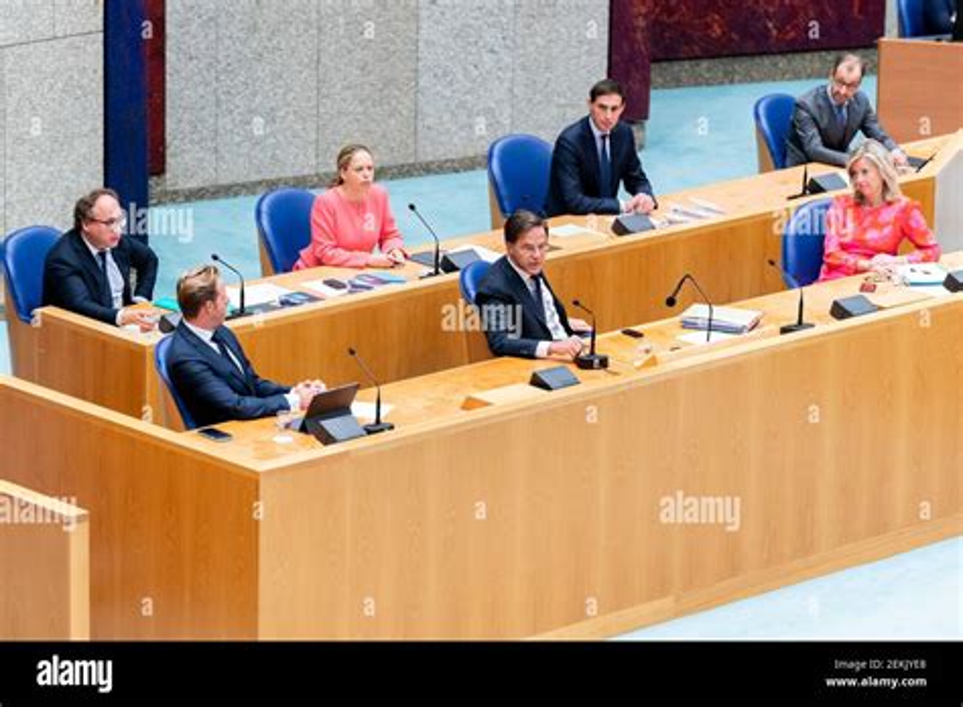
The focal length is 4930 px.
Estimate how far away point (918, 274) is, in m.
19.515
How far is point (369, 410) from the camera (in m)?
16.206
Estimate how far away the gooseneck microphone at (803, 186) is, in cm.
2239.8
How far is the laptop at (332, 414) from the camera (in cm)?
1545.5
